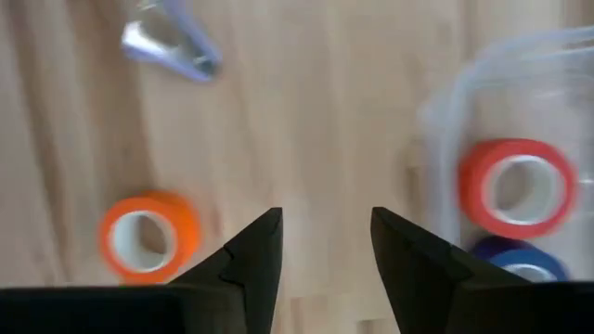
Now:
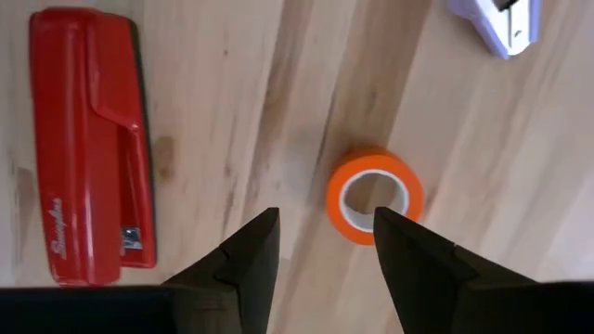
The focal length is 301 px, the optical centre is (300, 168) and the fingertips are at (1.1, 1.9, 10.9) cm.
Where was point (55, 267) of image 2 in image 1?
out of view
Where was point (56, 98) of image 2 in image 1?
out of view
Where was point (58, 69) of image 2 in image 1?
out of view
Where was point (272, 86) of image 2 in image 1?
[46, 169]
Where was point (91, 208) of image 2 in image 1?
out of view
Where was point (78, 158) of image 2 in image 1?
out of view
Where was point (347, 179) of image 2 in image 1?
[110, 226]
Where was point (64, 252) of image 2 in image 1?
out of view
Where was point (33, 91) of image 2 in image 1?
out of view
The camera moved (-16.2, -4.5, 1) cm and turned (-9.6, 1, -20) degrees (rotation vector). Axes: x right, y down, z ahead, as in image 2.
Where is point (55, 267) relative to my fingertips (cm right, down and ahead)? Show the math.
Same point in image 1: out of view, so can't triangulate
Depth: about 17.6 cm
Right of the camera: about -14.6 cm
Down from the camera: about 5.9 cm
From the fingertips = (right, down, depth) - fingertips = (-14.6, 5.9, 17.6) - (1.1, 1.9, 10.9) = (-15.7, 4.0, 6.7) cm
Is that point where the fingertips would close? no
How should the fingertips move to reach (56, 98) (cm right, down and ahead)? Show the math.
Same point in image 1: out of view, so can't triangulate
Depth: about 16.3 cm
Right of the camera: about -13.5 cm
Down from the camera: about -3.8 cm
From the fingertips = (right, down, depth) - fingertips = (-13.5, -3.8, 16.3) - (1.1, 1.9, 10.9) = (-14.6, -5.7, 5.4) cm
Is that point where the fingertips would close? no
